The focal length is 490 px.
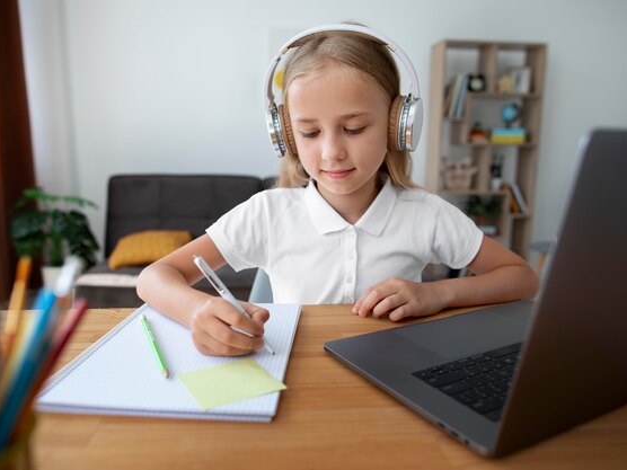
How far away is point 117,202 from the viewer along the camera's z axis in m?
2.86

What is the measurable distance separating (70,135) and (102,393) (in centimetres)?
311

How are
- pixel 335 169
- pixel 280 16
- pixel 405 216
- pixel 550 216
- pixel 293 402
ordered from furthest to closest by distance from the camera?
pixel 550 216
pixel 280 16
pixel 405 216
pixel 335 169
pixel 293 402

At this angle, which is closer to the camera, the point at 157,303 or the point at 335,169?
the point at 157,303

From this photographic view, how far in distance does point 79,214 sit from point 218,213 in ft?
2.59

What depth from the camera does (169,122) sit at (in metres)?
3.22

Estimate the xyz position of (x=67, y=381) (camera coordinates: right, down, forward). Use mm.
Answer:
(-256, 152, 504)

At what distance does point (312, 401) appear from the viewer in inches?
18.8

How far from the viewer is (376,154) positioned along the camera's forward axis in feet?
2.96

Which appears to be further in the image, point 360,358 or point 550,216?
point 550,216

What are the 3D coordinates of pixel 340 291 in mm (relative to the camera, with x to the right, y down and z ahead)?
(56, 118, 1018)

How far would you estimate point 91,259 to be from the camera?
291cm

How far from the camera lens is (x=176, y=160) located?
3.25 meters

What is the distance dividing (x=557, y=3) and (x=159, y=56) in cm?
287

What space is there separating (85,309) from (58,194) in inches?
130

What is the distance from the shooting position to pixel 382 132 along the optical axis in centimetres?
91

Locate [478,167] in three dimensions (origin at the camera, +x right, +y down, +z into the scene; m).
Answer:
(1.19, -0.49, 3.51)

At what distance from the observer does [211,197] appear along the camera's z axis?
2.86 m

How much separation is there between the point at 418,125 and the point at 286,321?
18.3 inches

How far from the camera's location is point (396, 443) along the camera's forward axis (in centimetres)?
41

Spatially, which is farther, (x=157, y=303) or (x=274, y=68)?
(x=274, y=68)

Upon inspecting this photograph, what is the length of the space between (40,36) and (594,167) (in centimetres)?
351

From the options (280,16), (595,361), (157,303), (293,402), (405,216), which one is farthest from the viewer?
(280,16)
